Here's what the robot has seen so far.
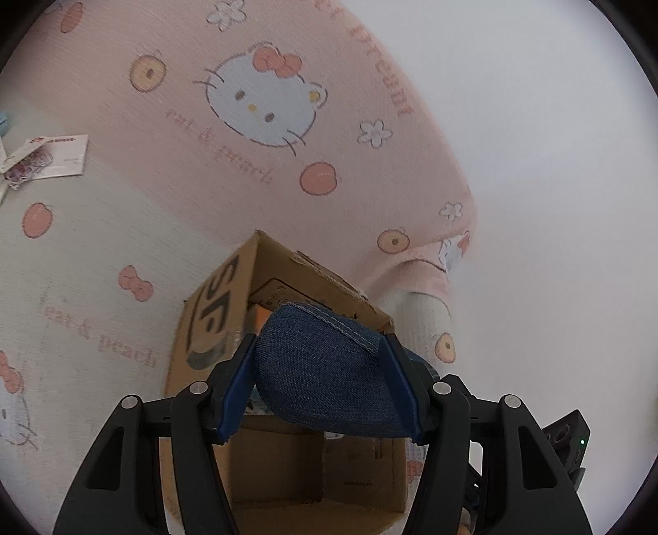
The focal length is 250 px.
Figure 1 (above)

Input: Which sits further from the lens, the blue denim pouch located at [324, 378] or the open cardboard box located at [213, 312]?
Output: open cardboard box
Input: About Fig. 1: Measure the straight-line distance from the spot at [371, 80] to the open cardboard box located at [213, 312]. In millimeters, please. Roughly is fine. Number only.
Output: 381
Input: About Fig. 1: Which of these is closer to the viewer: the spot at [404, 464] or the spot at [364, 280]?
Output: spot at [404, 464]
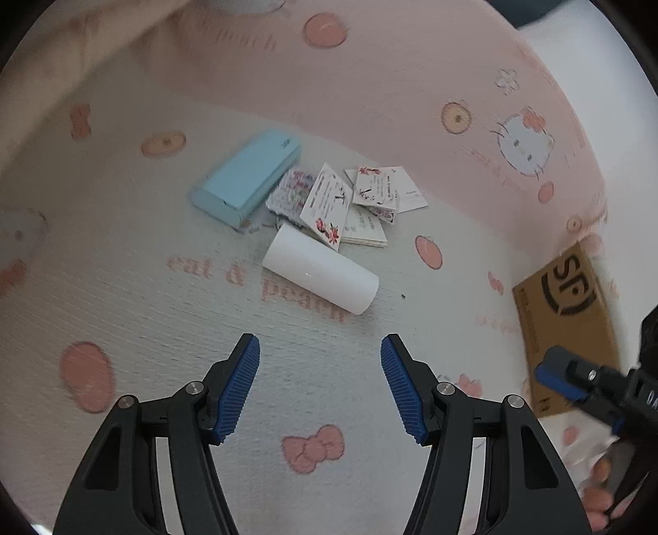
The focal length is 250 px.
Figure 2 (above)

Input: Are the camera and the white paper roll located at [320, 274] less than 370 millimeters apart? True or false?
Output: true
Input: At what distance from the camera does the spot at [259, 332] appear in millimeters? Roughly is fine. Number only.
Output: 200
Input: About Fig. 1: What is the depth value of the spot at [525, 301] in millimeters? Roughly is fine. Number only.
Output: 412
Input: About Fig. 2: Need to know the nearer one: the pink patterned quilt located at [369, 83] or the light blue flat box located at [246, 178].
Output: light blue flat box
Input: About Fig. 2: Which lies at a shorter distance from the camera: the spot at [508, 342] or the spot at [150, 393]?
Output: spot at [150, 393]
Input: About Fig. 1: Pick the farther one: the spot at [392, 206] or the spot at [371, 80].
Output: spot at [392, 206]
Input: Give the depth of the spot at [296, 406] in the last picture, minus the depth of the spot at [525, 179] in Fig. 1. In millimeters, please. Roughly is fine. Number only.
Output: -293
